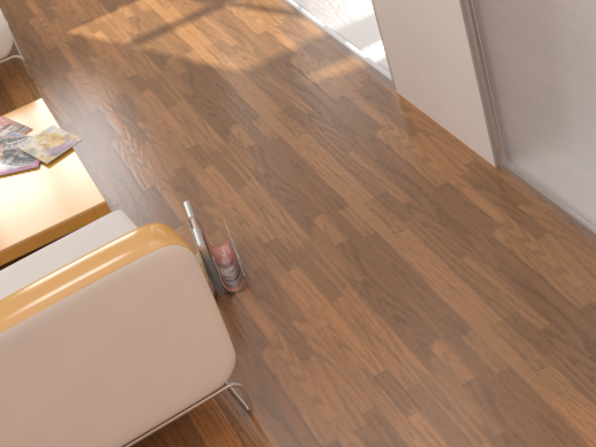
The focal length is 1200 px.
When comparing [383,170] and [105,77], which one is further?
[105,77]

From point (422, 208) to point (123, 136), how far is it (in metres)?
1.48

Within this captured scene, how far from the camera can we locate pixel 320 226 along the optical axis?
3933mm

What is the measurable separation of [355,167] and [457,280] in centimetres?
78

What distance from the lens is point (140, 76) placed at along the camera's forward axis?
17.1 ft

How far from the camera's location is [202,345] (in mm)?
3078

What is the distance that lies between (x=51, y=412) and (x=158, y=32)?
2.91 meters

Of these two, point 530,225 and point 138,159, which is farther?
point 138,159

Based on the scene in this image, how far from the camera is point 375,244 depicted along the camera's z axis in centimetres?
377

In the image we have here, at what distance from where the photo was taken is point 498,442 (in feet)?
9.80

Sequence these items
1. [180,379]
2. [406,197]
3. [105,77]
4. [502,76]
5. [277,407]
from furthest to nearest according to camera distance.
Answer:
[105,77] > [406,197] > [502,76] > [277,407] > [180,379]

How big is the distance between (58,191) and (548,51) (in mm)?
1884

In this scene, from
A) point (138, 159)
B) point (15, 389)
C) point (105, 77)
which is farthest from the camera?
point (105, 77)

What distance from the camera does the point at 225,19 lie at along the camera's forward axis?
5.44 meters

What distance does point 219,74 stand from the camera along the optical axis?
5012 mm

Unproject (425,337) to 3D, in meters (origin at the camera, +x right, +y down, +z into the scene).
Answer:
(0.36, 0.32, 3.37)

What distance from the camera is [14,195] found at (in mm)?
4343

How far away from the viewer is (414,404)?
3170mm

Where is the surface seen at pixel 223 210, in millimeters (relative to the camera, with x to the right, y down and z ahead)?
(-261, -45, 4172)

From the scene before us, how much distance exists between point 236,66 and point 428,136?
1157 mm

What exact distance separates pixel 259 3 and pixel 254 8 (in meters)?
0.05

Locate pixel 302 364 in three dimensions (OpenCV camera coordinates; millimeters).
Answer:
(14, 402, 3417)

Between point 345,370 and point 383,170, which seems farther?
point 383,170
